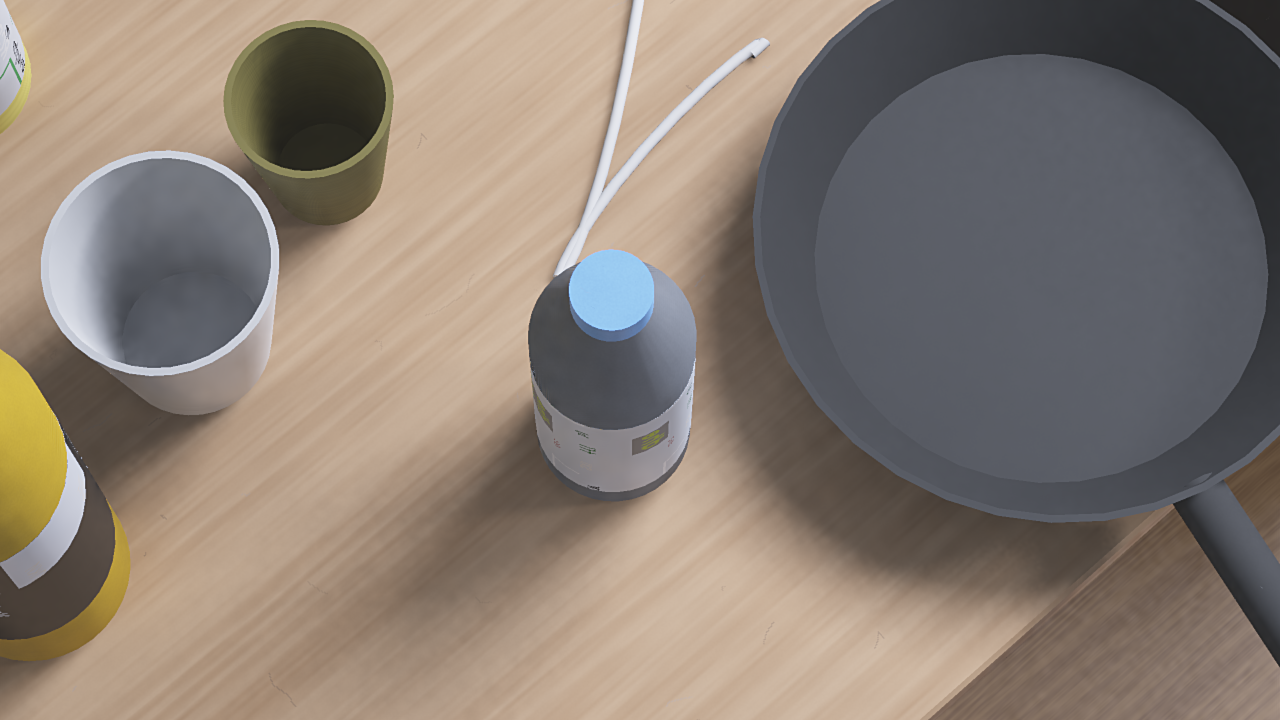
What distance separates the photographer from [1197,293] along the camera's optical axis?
4.248ft

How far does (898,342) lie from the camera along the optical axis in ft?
4.226

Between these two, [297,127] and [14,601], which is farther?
[297,127]

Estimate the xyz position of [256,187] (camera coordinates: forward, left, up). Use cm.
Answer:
(131.1, 15.9, 7.1)

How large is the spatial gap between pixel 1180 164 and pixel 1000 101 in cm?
7.9

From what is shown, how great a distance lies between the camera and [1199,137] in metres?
1.315

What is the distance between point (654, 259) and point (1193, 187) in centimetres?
22.5

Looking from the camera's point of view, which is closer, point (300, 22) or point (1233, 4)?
point (300, 22)

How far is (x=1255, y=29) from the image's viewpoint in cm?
175.0

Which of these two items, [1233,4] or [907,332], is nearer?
[907,332]

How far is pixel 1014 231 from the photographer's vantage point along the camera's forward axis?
1.302 m

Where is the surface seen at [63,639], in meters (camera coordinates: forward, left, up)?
(1.232, 0.224, -0.109)

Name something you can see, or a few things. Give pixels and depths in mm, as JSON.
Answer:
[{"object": "cup", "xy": [166, 278], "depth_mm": 1295}]

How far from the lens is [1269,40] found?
1745 millimetres

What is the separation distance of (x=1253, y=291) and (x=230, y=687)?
444 mm

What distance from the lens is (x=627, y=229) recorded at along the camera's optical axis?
1306mm

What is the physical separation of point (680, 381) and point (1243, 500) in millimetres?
897

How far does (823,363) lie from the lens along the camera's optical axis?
126.7 cm
